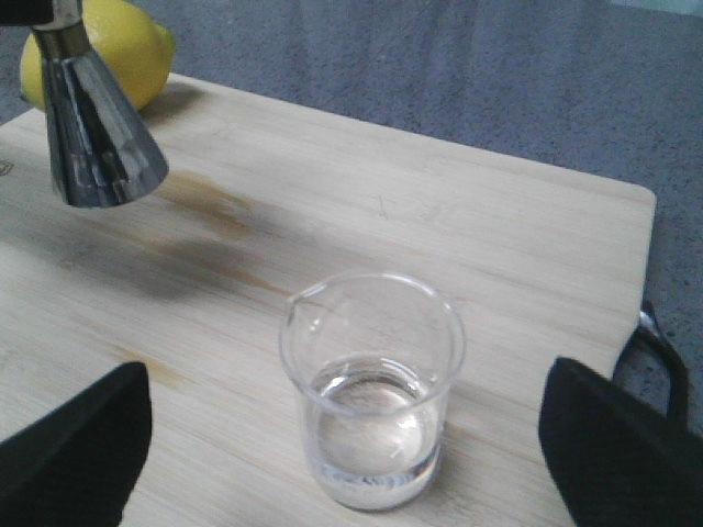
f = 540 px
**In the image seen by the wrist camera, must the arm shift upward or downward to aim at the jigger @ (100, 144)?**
Move the hand up.

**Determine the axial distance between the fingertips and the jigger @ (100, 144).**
Something like 9.0cm.

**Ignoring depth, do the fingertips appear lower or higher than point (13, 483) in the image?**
In the image, the fingertips appear higher than point (13, 483).

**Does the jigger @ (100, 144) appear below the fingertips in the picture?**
No.

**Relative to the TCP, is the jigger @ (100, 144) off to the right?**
no

